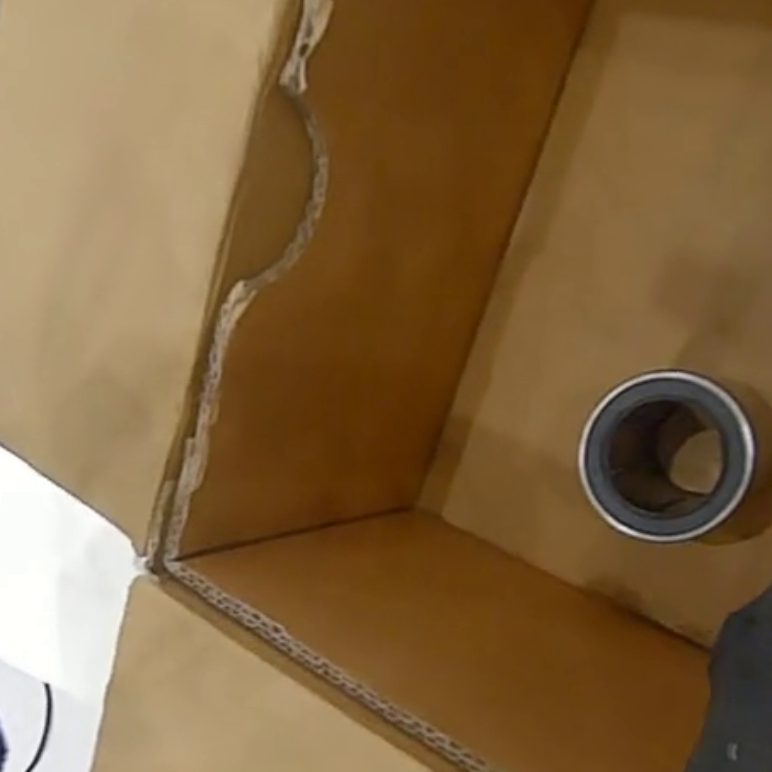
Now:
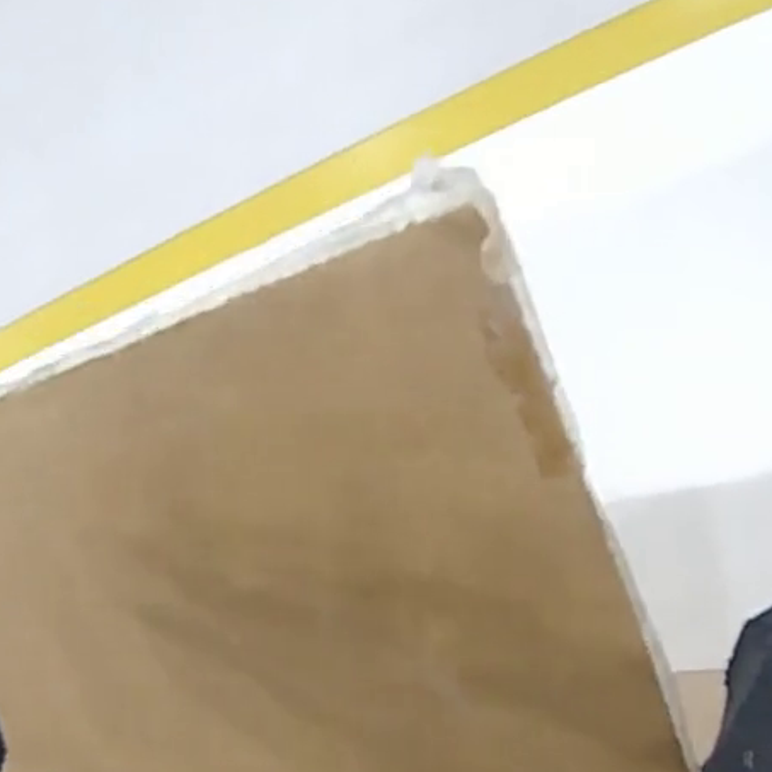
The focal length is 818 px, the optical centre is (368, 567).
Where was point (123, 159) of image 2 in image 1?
out of view
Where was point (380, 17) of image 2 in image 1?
out of view
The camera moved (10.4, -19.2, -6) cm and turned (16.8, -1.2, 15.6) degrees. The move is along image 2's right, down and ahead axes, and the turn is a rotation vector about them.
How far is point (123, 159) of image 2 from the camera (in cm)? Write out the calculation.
In image 1: out of view, so can't triangulate
Depth by eye: about 137.3 cm
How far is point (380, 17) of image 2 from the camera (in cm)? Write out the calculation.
In image 1: out of view, so can't triangulate
Depth by eye: about 108.8 cm
